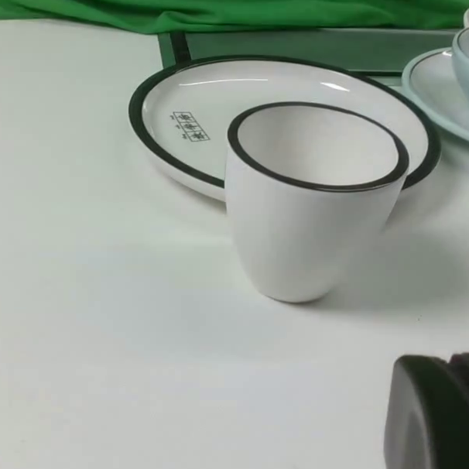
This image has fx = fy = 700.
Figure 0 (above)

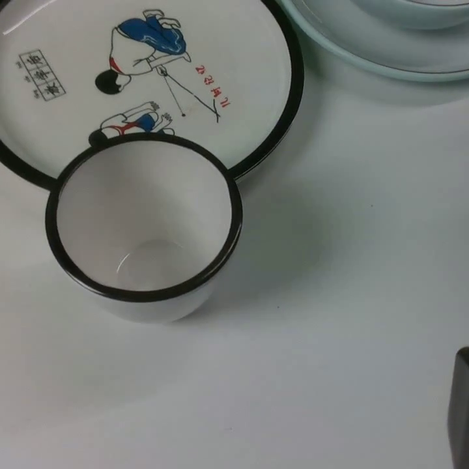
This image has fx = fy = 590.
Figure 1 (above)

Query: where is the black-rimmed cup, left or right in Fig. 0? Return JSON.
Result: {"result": "right"}
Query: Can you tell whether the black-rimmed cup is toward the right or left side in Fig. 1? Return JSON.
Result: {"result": "left"}
